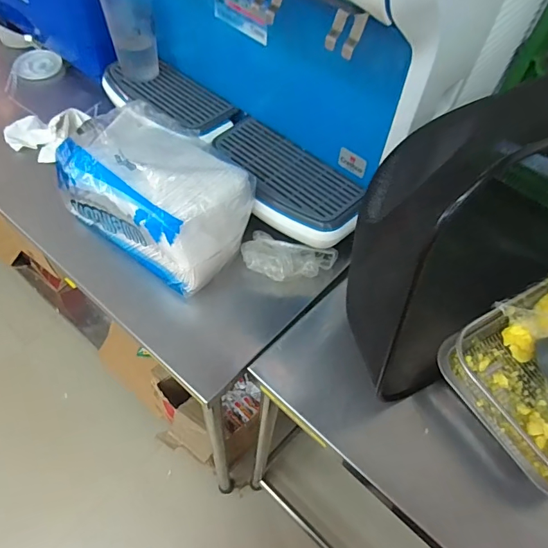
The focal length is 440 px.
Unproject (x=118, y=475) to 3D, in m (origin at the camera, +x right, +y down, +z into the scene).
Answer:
(-0.500, 0.648, 1.326)

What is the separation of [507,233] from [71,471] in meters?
1.377

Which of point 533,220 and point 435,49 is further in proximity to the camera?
point 533,220

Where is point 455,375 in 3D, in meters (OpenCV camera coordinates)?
(0.218, 0.126, 0.532)

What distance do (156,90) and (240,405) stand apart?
0.783m

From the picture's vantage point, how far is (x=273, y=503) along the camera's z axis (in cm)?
121.7

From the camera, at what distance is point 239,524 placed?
121.9cm

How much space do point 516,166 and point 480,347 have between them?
0.339 meters

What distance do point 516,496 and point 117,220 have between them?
2.060 feet

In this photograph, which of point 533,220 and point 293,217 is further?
point 533,220

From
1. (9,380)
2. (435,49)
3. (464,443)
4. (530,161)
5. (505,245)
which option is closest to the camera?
(435,49)

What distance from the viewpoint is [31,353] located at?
145.1 centimetres

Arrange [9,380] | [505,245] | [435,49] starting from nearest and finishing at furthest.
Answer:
[435,49] → [505,245] → [9,380]

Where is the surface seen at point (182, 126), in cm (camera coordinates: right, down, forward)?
(-14.8, -22.8, 72.1)

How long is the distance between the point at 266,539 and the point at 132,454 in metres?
0.498

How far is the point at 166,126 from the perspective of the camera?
2.355 feet

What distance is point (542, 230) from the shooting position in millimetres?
780

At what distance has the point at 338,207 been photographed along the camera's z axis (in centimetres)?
62.2

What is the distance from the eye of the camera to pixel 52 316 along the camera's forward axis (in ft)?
4.883

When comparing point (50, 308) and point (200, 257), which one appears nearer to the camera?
point (200, 257)

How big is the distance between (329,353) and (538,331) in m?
0.325

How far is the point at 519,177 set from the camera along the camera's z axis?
772 mm

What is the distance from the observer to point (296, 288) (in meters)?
0.685
